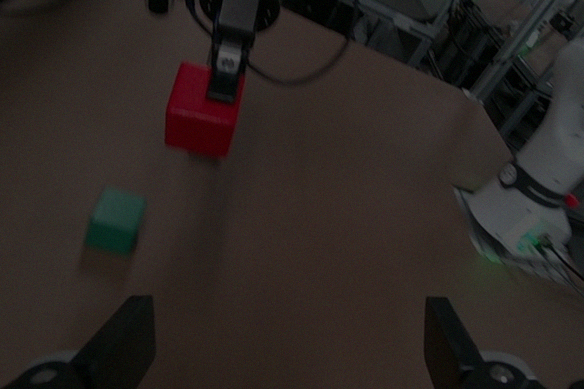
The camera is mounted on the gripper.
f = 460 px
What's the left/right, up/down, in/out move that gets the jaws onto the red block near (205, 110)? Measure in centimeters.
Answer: left 8.9 cm / up 6.1 cm / forward 23.3 cm
